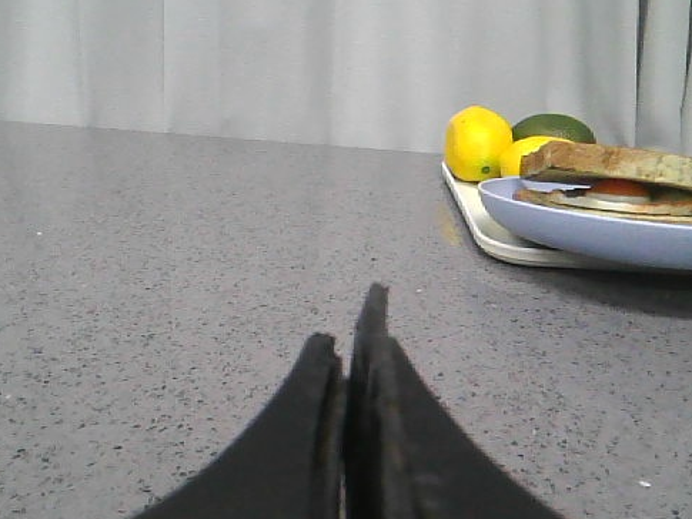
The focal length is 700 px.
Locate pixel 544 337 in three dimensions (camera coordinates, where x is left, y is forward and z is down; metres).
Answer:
(-0.105, 0.372, 0.041)

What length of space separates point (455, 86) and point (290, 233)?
35.0 cm

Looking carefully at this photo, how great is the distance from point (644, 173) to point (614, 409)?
0.189 m

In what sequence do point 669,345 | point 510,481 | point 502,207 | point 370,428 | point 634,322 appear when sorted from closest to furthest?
point 510,481 → point 370,428 → point 669,345 → point 634,322 → point 502,207

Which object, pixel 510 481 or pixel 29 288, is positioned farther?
pixel 29 288

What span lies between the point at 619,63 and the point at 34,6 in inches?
24.38

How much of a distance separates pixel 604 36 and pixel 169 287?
0.558 meters

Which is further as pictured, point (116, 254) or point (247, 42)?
point (247, 42)

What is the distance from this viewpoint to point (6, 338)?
340mm

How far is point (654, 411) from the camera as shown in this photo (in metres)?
0.311

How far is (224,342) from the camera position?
13.64 inches

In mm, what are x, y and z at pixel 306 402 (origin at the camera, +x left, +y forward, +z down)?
(5, 97, 20)

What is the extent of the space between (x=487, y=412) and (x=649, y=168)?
0.735ft

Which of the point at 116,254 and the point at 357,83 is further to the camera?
the point at 357,83

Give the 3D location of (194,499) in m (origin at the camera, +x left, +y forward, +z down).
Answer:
(0.015, 0.071, 0.024)

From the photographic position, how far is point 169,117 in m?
0.777

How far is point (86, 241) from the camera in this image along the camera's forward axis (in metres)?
0.464

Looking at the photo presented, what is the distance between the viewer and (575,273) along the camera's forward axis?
463 mm

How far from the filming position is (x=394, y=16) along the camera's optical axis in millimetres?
734

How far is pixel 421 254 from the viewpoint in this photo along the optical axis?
1.565 feet

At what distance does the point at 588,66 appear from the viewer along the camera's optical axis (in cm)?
74.8

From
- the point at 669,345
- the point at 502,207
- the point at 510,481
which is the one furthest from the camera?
the point at 502,207

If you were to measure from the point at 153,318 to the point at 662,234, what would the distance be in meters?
0.276
